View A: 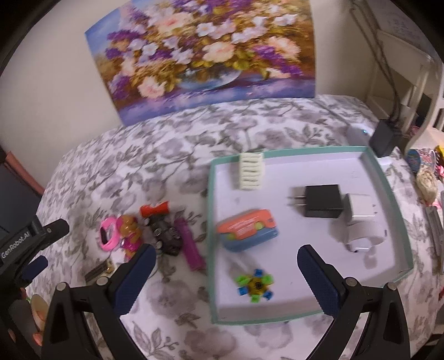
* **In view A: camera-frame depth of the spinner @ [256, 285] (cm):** 15.9
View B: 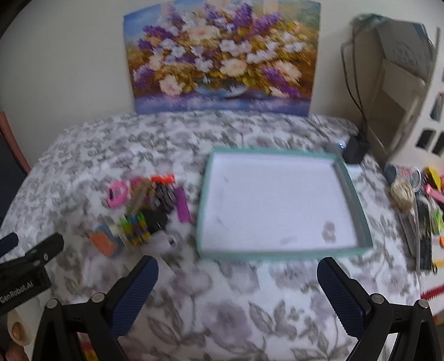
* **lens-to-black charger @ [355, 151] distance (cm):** 32.7
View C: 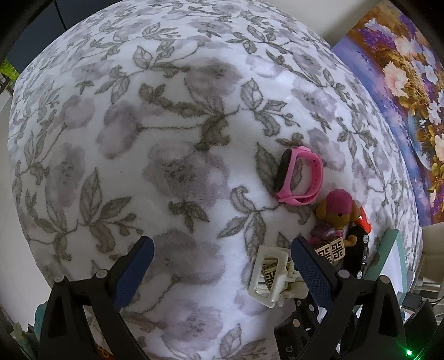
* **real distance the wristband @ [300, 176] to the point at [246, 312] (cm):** 15.2
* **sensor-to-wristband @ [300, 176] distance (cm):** 16.5
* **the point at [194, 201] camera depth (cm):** 14.3
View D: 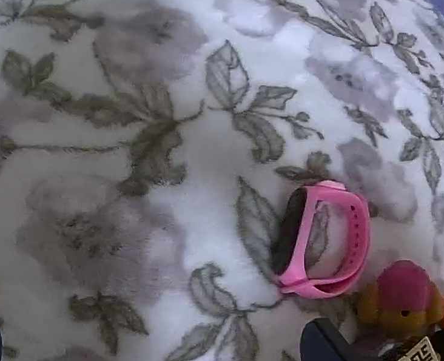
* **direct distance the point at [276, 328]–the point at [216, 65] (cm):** 14.5
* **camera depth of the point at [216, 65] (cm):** 20.9
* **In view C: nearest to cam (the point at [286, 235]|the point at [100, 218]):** point at [100, 218]
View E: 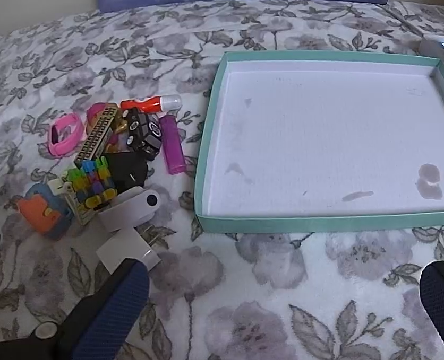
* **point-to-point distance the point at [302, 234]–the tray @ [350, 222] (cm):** 4.4
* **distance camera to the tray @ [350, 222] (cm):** 25.9
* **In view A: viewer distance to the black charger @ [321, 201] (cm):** 19.7
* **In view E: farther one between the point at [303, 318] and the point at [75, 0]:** point at [75, 0]
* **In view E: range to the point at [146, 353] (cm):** 23.6
